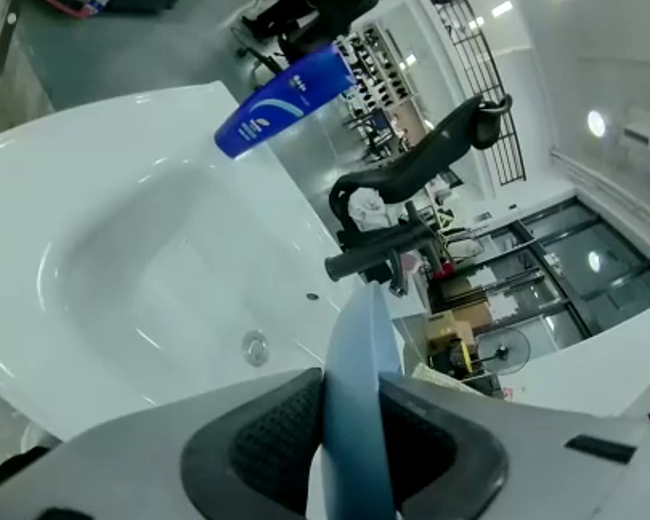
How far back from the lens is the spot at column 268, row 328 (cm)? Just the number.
39.9
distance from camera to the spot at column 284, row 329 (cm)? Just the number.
41.4
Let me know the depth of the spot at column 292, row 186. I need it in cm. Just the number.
39.5
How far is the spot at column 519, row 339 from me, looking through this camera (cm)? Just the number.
298.1
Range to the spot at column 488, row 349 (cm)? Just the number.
315.0
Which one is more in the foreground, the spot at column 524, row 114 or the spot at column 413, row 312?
spot at column 413, row 312
